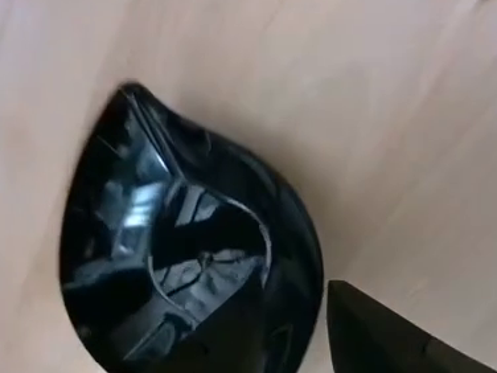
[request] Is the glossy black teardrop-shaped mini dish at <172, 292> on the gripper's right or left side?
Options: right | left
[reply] left
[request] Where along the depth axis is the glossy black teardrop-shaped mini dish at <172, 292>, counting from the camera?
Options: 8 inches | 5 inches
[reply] 5 inches
